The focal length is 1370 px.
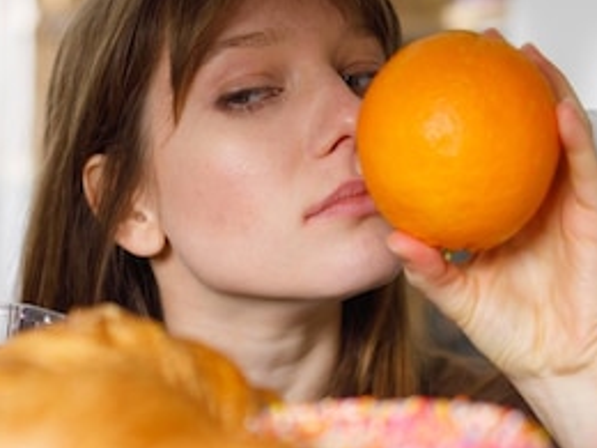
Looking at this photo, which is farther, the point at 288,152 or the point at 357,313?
the point at 357,313

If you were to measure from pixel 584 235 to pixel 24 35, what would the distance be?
2.92 m

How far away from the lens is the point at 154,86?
1.35 meters

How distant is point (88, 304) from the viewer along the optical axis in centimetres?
150

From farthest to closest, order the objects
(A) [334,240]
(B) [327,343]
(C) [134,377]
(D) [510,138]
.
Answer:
(B) [327,343], (A) [334,240], (D) [510,138], (C) [134,377]

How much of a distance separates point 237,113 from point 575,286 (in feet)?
1.09

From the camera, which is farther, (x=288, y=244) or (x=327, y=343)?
(x=327, y=343)

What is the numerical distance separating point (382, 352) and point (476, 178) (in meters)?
0.70

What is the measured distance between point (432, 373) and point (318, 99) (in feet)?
1.75

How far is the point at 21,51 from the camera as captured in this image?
12.5 ft

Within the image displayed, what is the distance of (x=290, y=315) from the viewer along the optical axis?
4.48 ft

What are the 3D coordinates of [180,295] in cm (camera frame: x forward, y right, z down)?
(142, -12, 7)

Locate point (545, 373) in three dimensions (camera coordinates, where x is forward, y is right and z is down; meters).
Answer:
(1.17, 0.21, 0.13)

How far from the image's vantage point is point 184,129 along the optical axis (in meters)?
1.28

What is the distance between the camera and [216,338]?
4.57 ft

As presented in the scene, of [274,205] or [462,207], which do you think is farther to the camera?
[274,205]

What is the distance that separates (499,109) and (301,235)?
0.40 metres

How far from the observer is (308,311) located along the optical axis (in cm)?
138

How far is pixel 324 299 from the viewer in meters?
1.28

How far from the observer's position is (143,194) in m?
1.40

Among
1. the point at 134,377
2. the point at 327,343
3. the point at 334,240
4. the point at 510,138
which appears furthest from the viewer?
the point at 327,343

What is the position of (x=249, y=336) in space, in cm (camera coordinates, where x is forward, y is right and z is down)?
(138, -5, 11)

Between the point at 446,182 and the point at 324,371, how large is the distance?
0.67 meters
